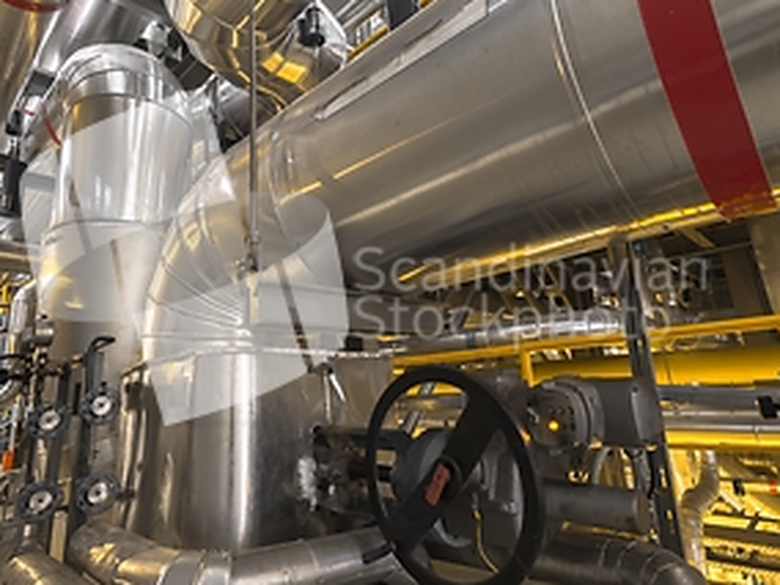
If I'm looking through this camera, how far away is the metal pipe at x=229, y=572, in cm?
The metal pipe at x=229, y=572 sits about 134 centimetres away.
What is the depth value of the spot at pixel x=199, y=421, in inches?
Maybe 66 inches.
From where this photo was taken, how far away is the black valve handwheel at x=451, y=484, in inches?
Around 51 inches.
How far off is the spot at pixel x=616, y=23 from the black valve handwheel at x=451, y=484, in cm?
About 94 centimetres.
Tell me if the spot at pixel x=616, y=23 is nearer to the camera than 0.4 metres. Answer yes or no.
no
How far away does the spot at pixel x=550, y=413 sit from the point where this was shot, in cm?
Somewhere near 142 centimetres.
